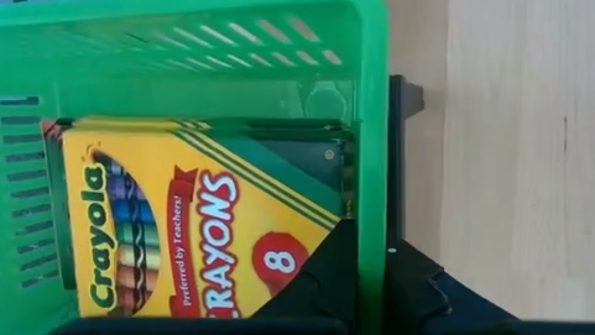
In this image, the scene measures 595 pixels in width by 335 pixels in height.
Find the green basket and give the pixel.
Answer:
[230, 41]

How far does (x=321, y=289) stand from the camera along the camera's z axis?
6.7 centimetres

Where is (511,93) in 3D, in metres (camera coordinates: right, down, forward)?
(0.139, -0.048, 0.252)

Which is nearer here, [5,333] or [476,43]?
[5,333]

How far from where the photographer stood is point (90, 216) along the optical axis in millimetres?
182

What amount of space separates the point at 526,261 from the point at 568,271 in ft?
0.09

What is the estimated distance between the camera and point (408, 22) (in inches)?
10.59

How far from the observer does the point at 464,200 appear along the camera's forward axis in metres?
0.27

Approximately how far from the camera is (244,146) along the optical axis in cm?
15.1

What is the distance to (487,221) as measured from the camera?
10.56 inches

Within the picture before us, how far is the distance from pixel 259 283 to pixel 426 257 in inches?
3.67

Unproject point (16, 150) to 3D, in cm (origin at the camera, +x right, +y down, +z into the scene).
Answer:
(-14.3, -0.9, 21.1)

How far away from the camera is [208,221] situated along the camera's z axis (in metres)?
0.16

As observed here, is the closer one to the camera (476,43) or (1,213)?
(1,213)

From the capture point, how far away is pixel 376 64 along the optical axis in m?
0.08

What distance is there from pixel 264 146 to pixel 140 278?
0.279ft

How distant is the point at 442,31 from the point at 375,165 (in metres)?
0.22

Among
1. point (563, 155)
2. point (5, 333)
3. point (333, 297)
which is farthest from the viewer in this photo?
point (563, 155)
